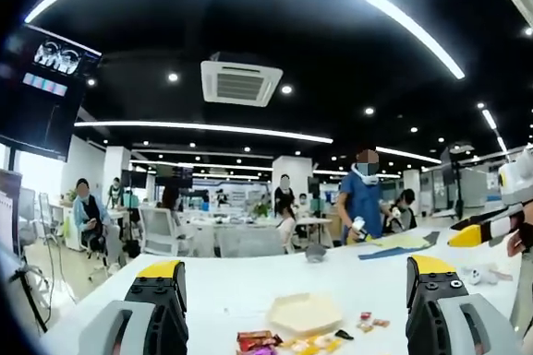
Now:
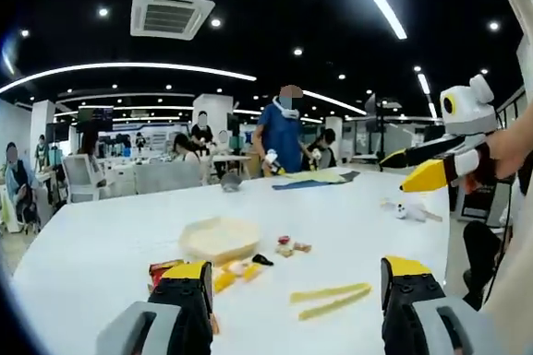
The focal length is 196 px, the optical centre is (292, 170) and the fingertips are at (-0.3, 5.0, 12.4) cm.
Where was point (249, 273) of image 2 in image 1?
[332, 346]
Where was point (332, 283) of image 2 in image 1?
out of view
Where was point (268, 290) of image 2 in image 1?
out of view
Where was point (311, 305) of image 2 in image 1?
out of view
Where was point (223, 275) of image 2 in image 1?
[308, 348]
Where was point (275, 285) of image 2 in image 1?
out of view
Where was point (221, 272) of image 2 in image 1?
[306, 345]
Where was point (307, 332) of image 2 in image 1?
out of view
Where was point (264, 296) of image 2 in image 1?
out of view
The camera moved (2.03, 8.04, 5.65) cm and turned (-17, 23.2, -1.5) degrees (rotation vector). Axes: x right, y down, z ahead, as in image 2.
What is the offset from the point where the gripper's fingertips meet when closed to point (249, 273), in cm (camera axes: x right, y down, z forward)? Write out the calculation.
In image 1: (332, 346)
Lens distortion: too large to triangulate
Depth ≈ 32.7 cm
Right of the camera ≈ -8.1 cm
Down from the camera ≈ 19.4 cm
From the fingertips = (right, down, depth) - fingertips = (-8.1, 19.4, 32.7) - (-0.3, 5.0, 12.4) = (-7.8, 14.4, 20.3) cm
Between the fingers? no
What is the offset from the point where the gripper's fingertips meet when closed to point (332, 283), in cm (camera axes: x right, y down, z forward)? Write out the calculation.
In image 1: out of view, so can't triangulate
Depth ≈ 31.7 cm
Right of the camera ≈ 7.3 cm
Down from the camera ≈ 21.1 cm
From the fingertips = (right, down, depth) - fingertips = (7.3, 21.1, 31.7) - (-0.3, 5.0, 12.4) = (7.6, 16.1, 19.3) cm
Between the fingers? no
